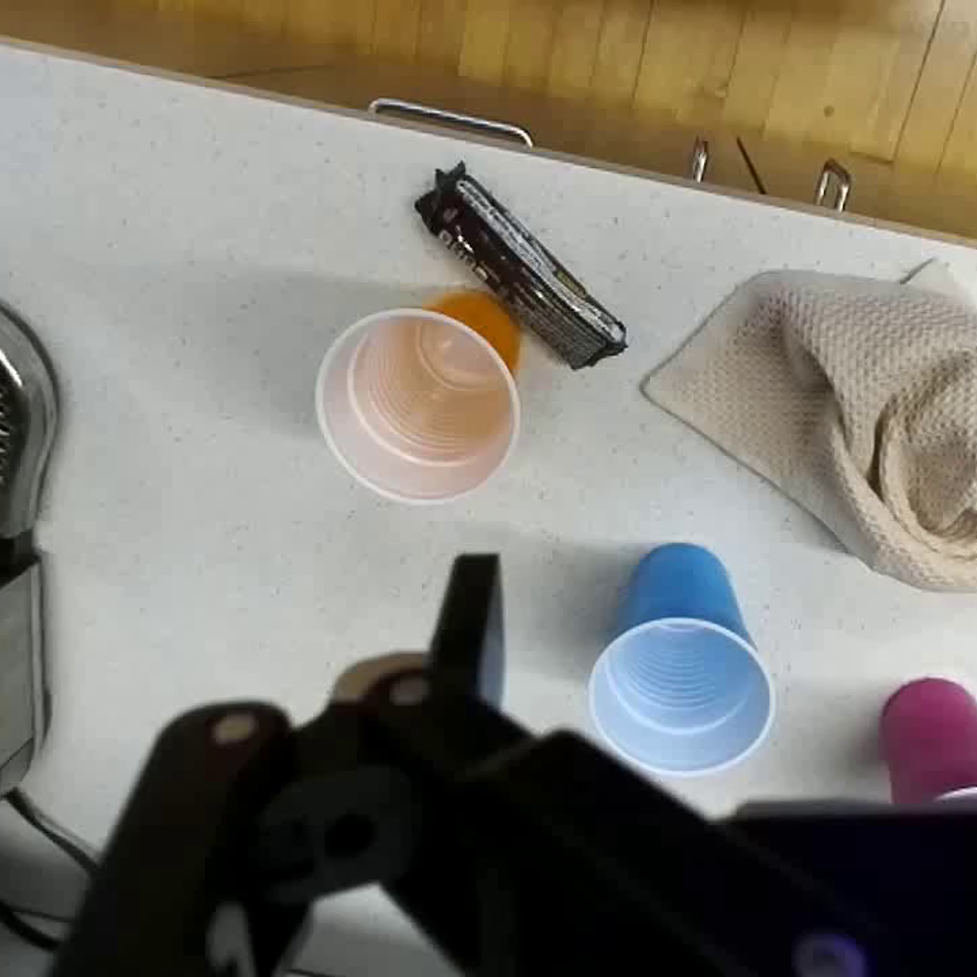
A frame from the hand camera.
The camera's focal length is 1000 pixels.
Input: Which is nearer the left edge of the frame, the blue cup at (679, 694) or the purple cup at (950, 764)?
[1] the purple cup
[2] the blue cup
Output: 2
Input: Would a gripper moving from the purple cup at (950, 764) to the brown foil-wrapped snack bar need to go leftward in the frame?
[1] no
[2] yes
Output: 2
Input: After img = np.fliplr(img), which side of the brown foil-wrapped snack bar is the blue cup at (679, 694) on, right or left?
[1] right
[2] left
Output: 2
